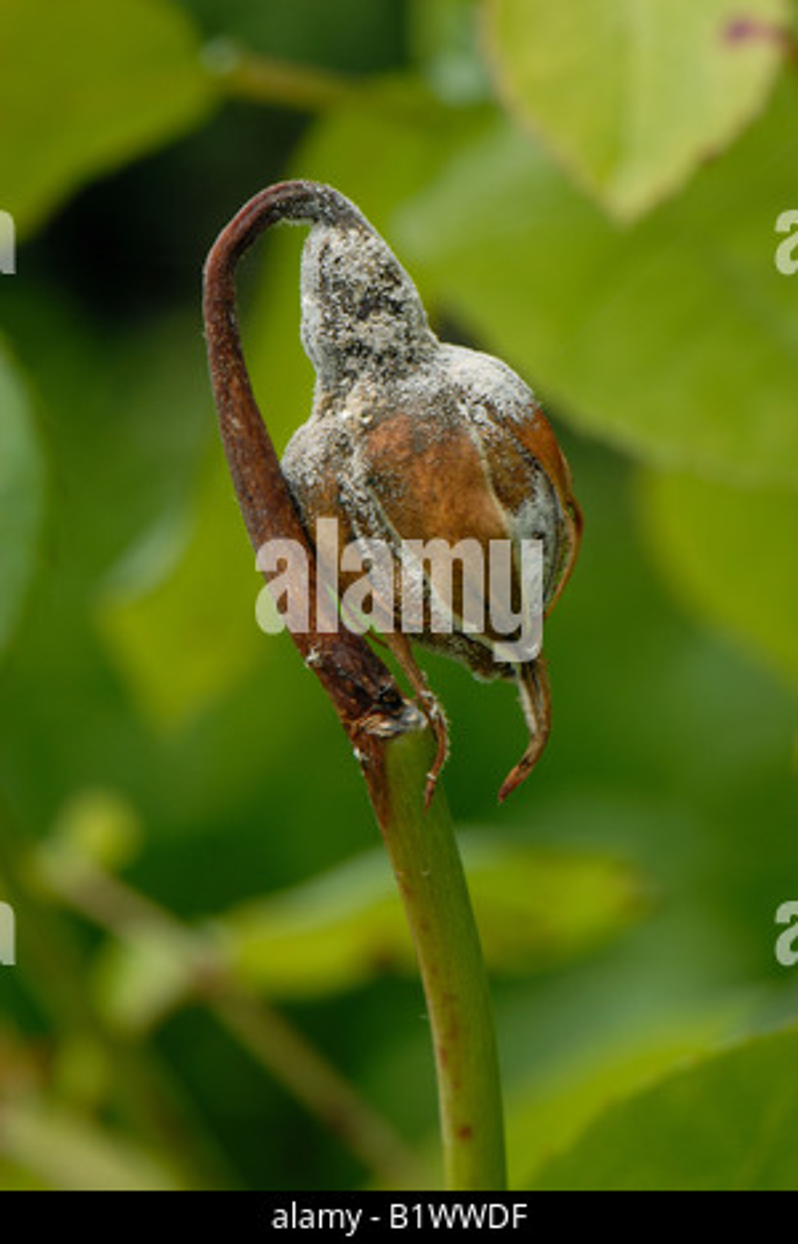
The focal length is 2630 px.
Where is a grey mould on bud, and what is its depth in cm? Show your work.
Pixel: (418, 447)
Edges: (301, 182), (541, 750)
Span in the image = √((541 − 301)² + (750 − 182)²) = 617 px
Real span ≈ 3.4 cm
Distance = focal length × real span / span in the image = 2630 × 3.4 / 617 = 14.5 cm
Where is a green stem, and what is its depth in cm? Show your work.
Pixel: (448, 966)
Edges: (400, 737), (490, 1189)
Span in the image = √((490 − 400)² + (1189 − 737)²) = 461 px
Real span ≈ 2.6 cm
Distance = focal length × real span / span in the image = 2630 × 2.6 / 461 = 14.8 cm
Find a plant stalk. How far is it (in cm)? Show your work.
Pixel: (365, 724)
Edges: (238, 213), (501, 1186)
Span in the image = √((501 − 238)² + (1186 − 213)²) = 1008 px
Real span ≈ 5.6 cm
Distance = focal length × real span / span in the image = 2630 × 5.6 / 1008 = 14.6 cm
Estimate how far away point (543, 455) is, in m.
0.145
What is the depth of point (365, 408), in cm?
14.4
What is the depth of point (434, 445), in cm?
14.4
